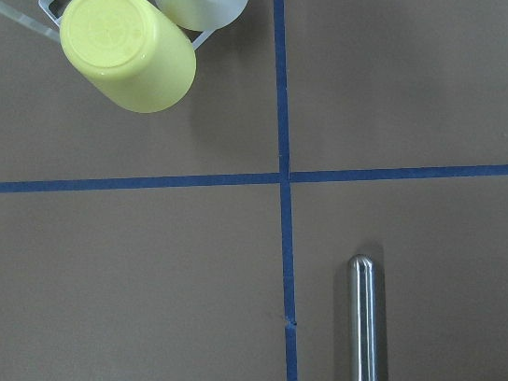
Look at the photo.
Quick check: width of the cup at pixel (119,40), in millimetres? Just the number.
59
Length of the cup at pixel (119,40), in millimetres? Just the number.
93
